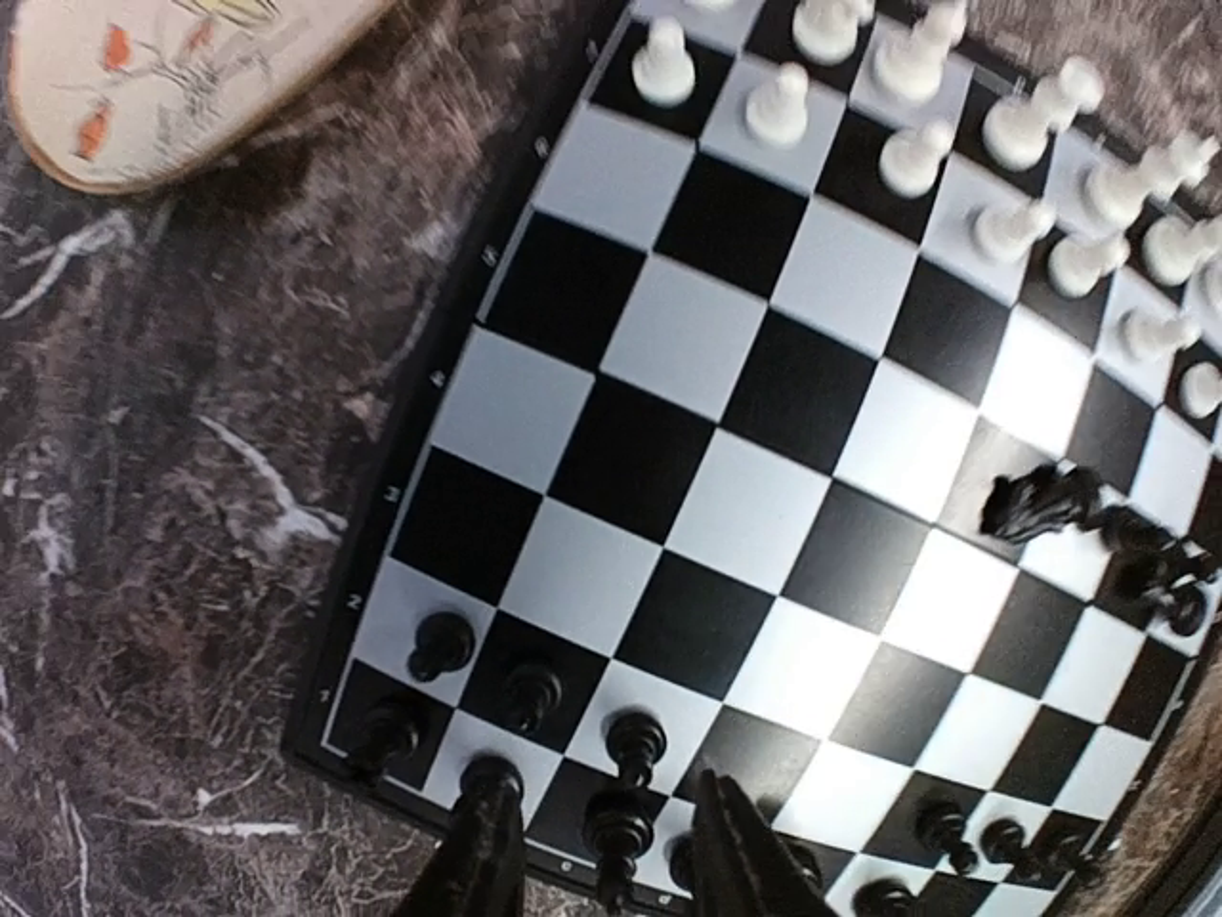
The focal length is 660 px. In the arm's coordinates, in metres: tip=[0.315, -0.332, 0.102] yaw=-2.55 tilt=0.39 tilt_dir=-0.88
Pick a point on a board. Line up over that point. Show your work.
Board: at (722, 383)
Going straight down, the gripper lands at: (619, 665)
Offset right in the picture ≈ 0.026 m
Offset up in the picture ≈ 0.069 m
Picture right, in the arm's axes = (cos(yaw), sin(yaw)) = (cos(-2.55), sin(-2.55)) = (-0.830, -0.558)
Picture up, in the arm's axes = (-sin(yaw), cos(yaw)) = (0.558, -0.830)
Move = offset right × picture right + offset up × picture up = 0.026 × (-0.830, -0.558) + 0.069 × (0.558, -0.830) = (0.017, -0.072) m
New position = tip + move = (0.315, -0.332) + (0.017, -0.072) = (0.332, -0.404) m
Length of the move = √(0.017² + (-0.072)²) = 0.074 m
Already lined up (within 0.02 m)? 0.074 ≥ 0.02, so no
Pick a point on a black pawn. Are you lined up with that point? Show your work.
Black pawn: at (443, 650)
Going straight down, the gripper lands at: (619, 665)
Offset right in the picture ≈ -0.044 m
Offset up in the picture ≈ 0.005 m
Picture right, in the arm's axes = (cos(yaw), sin(yaw)) = (cos(-2.55), sin(-2.55)) = (-0.830, -0.558)
Picture up, in the arm's axes = (-sin(yaw), cos(yaw)) = (0.558, -0.830)
Move = offset right × picture right + offset up × picture up = -0.044 × (-0.830, -0.558) + 0.005 × (0.558, -0.830) = (0.039, 0.020) m
New position = tip + move = (0.315, -0.332) + (0.039, 0.020) = (0.354, -0.312) m
Length of the move = √(0.039² + 0.020²) = 0.044 m
Lined up (within 0.02 m)? 0.044 ≥ 0.02, so no
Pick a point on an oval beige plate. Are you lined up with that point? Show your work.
Oval beige plate: at (128, 90)
Going straight down, the gripper lands at: (619, 665)
Offset right in the picture ≈ -0.167 m
Offset up in the picture ≈ 0.185 m
Picture right, in the arm's axes = (cos(yaw), sin(yaw)) = (cos(-2.55), sin(-2.55)) = (-0.830, -0.558)
Picture up, in the arm's axes = (-sin(yaw), cos(yaw)) = (0.558, -0.830)
Move = offset right × picture right + offset up × picture up = -0.167 × (-0.830, -0.558) + 0.185 × (0.558, -0.830) = (0.242, -0.060) m
New position = tip + move = (0.315, -0.332) + (0.242, -0.060) = (0.557, -0.392) m
Length of the move = √(0.242² + (-0.060)²) = 0.249 m
Lined up (within 0.02 m)? 0.249 ≥ 0.02, so no
